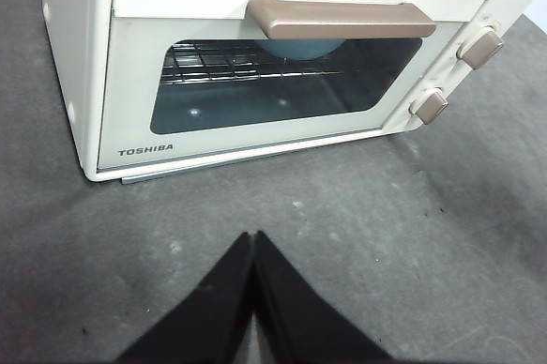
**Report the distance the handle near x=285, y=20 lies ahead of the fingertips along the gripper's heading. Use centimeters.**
13.7 cm

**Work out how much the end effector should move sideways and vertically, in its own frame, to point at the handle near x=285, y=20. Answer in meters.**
0.016 m to the right / 0.051 m up

